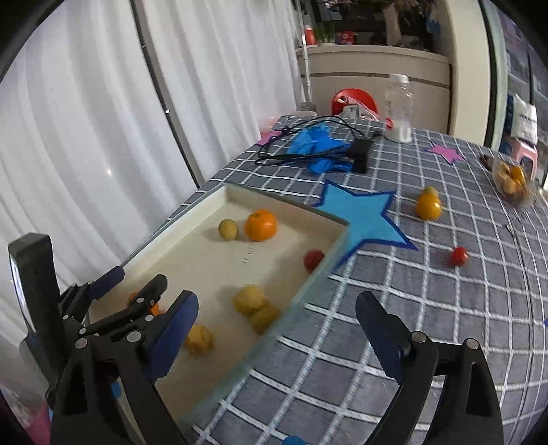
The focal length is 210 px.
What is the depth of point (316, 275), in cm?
16.9
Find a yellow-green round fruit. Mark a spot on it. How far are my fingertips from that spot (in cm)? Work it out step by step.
Where the fingertips would meet: at (277, 292), depth: about 12.9 cm
Yellow-green round fruit: at (228, 229), depth: about 25.6 cm
Forward = object depth - fingertip depth = 25.6 - 12.9 = 12.7 cm
Right of the fingertips: about -6.0 cm
Down from the fingertips: about -4.2 cm
Straight-line distance = sqrt(forward^2 + right^2 + down^2) = sqrt(12.7^2 + (-6.0)^2 + (-4.2)^2) = 14.7 cm
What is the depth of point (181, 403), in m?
0.128
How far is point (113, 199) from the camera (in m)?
0.477
